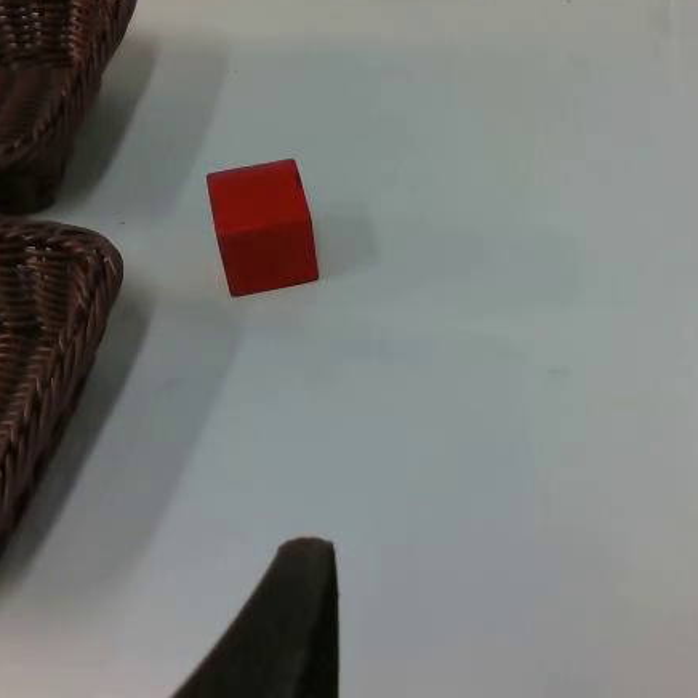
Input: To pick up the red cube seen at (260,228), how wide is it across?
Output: ~4.9 centimeters
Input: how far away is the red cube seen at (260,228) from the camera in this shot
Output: ~49.6 centimeters
